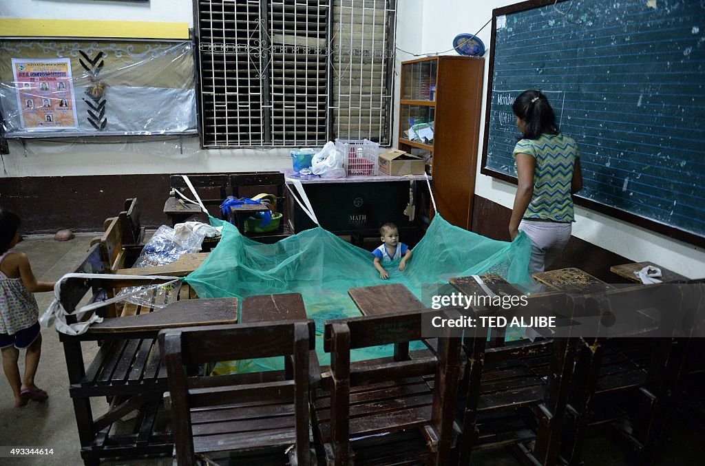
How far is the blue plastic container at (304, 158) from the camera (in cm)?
465.6
